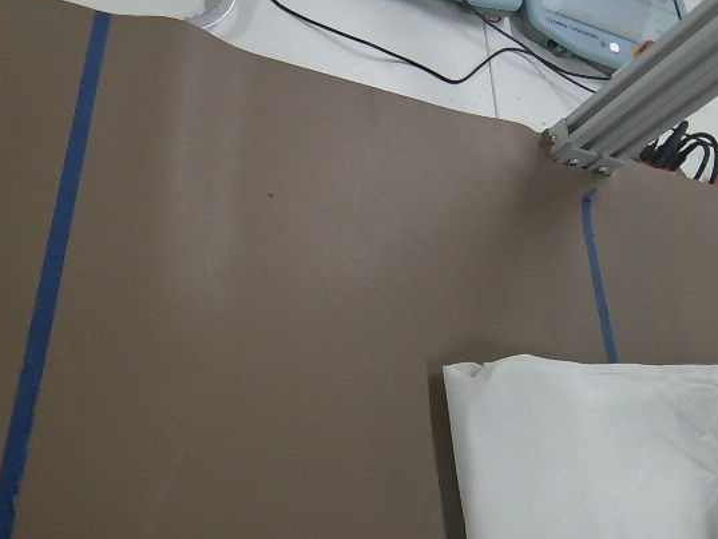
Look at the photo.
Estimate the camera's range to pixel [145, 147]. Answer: 0.389 metres
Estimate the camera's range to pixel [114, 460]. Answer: 0.314 metres
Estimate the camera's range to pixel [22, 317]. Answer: 0.322 metres
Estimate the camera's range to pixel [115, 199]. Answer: 0.368 metres
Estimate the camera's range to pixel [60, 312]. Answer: 0.331 metres
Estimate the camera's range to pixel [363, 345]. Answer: 0.400 metres
